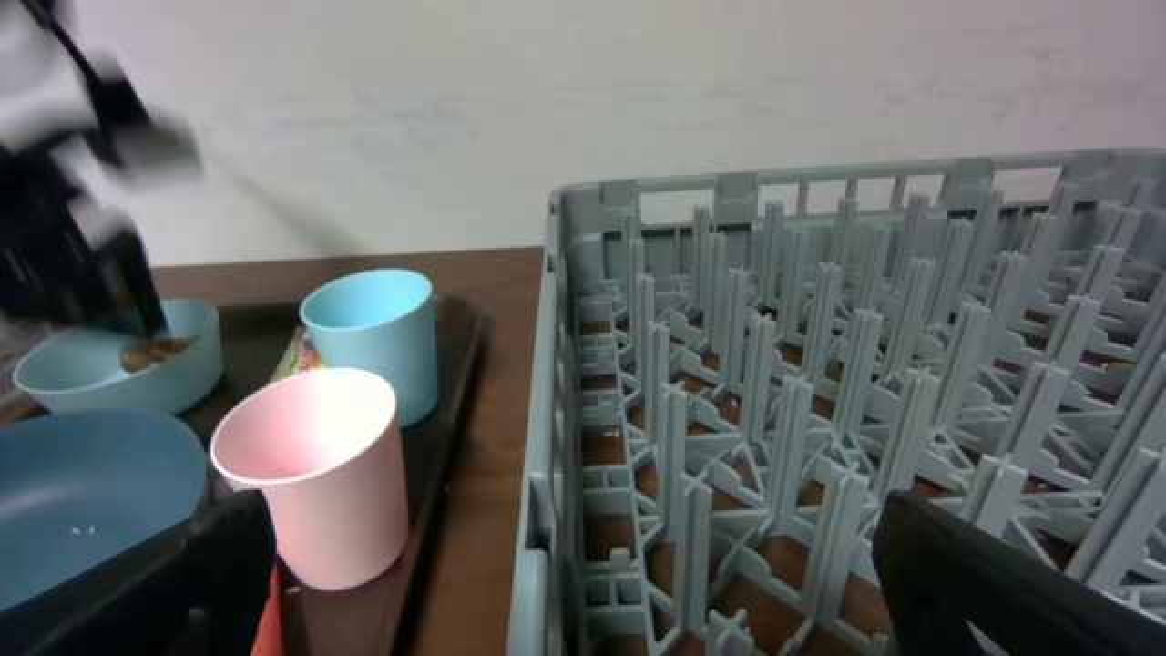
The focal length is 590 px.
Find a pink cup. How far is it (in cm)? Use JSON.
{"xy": [305, 443], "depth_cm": 29.0}
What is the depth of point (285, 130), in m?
0.58
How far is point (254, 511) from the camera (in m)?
0.09
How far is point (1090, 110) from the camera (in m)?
0.54
